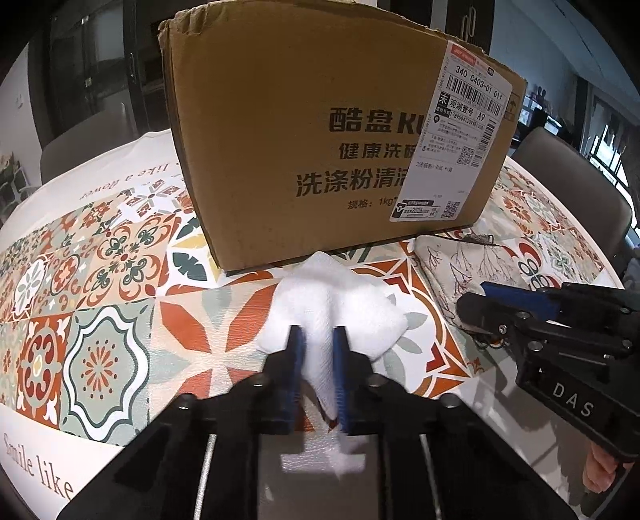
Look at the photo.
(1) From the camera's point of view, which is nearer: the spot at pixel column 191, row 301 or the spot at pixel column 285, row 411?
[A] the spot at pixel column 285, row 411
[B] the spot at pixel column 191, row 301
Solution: [A] the spot at pixel column 285, row 411
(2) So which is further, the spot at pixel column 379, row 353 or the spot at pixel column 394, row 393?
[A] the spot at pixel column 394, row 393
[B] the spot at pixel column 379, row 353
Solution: [B] the spot at pixel column 379, row 353
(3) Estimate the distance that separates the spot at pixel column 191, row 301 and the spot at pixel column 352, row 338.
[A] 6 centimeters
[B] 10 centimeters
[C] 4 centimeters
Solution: [B] 10 centimeters
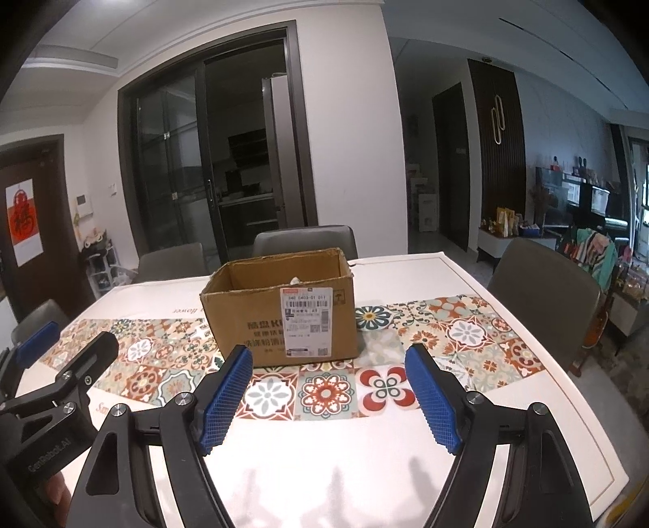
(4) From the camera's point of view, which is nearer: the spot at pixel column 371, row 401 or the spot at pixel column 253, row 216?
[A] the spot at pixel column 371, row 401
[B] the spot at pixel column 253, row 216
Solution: [A] the spot at pixel column 371, row 401
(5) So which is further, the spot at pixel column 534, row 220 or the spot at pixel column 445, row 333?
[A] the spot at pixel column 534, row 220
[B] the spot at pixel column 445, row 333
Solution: [A] the spot at pixel column 534, row 220
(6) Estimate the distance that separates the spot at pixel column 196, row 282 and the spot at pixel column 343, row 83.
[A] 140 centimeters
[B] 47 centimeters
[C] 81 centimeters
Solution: [A] 140 centimeters
